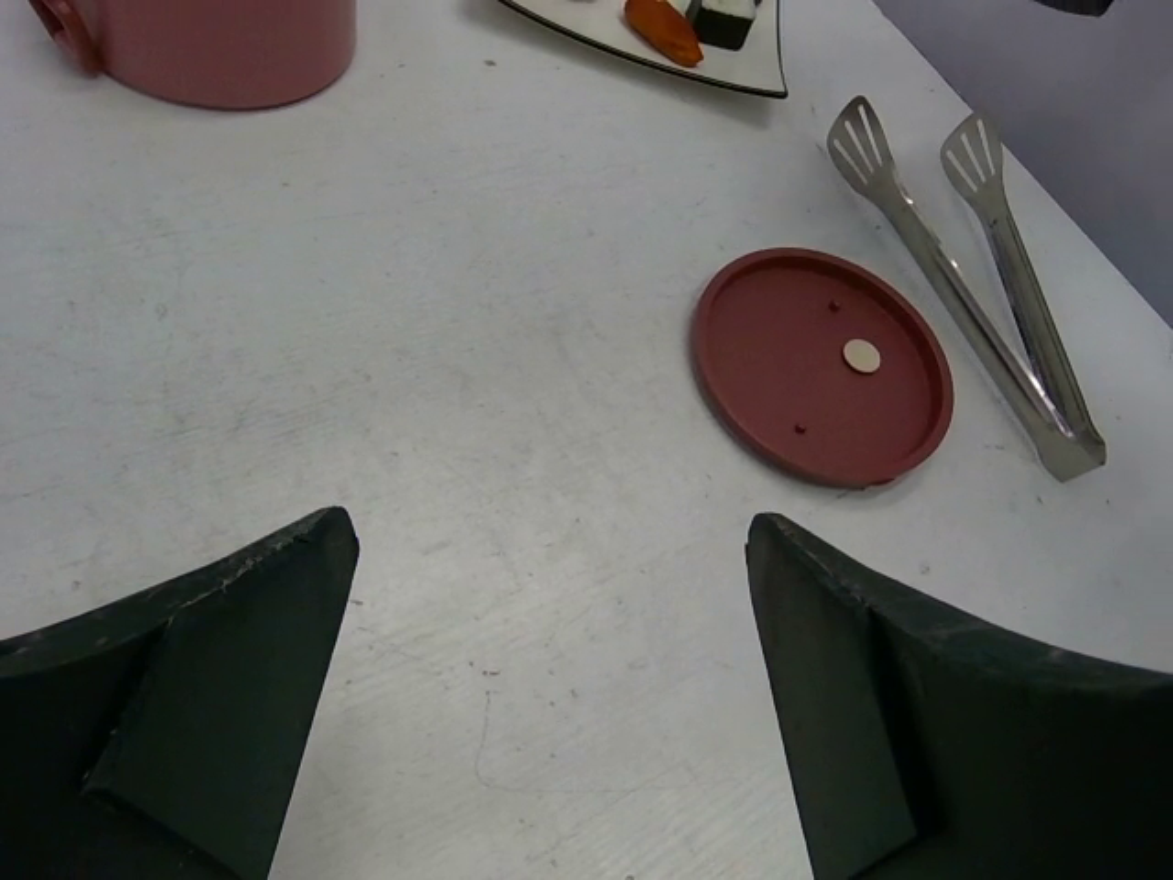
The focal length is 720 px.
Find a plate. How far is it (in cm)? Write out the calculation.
Position in the image: (789, 319)
Edge pixels: (702, 297), (941, 440)
Size in the image = sqrt((941 - 702)**2 + (440 - 297)**2) = 279 px
True size ~ 14.3 cm
Distance = focal length * true size / size in the image = 720 * 14.3 / 279 = 36.9 cm
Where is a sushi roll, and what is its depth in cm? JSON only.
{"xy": [715, 28], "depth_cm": 48.3}
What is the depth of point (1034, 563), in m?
0.372
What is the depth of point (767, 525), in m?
0.136
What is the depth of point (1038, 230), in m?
0.520
